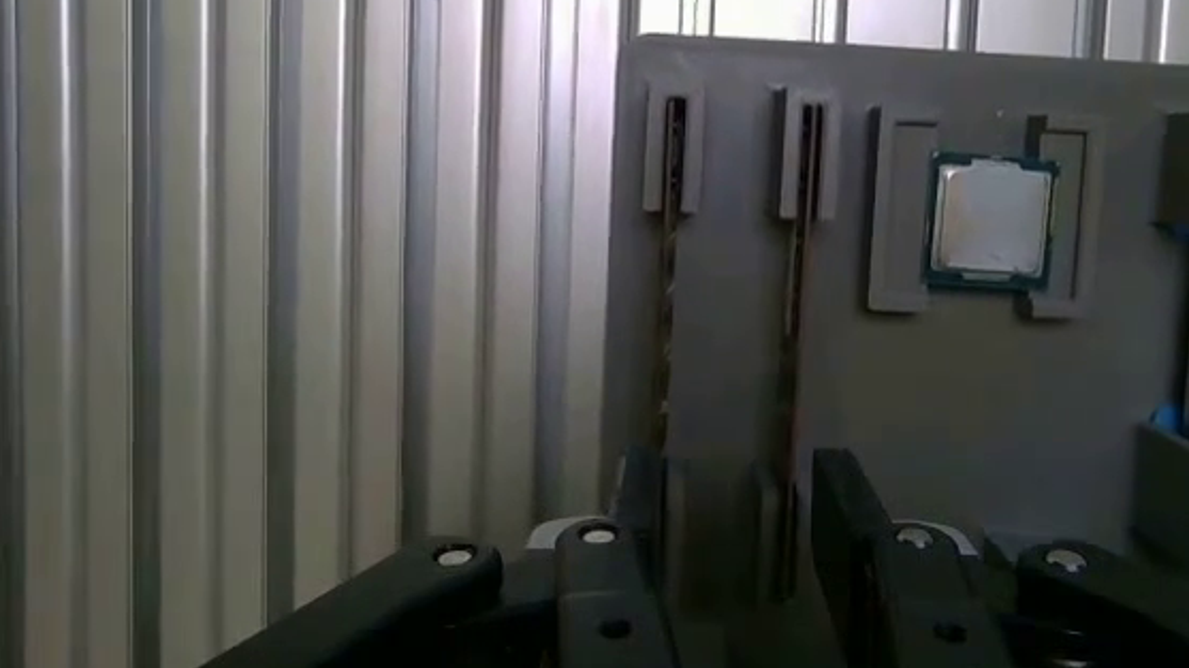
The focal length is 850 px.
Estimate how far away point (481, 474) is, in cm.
25.2
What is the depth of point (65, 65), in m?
0.240
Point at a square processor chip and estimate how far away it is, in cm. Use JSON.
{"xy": [991, 201], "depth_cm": 23.2}
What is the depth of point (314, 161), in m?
0.245
